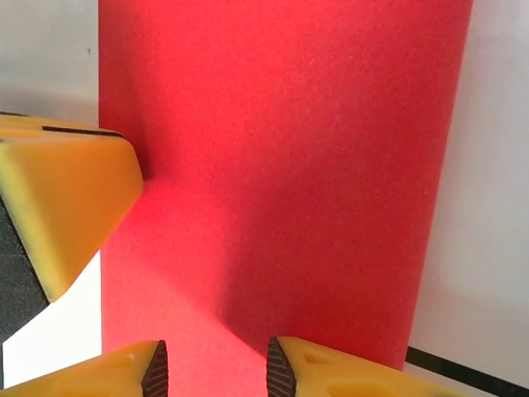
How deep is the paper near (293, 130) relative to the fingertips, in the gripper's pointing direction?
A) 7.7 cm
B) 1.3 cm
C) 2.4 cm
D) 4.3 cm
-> C) 2.4 cm
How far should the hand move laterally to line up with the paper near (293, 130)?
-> 1.7 cm to the right
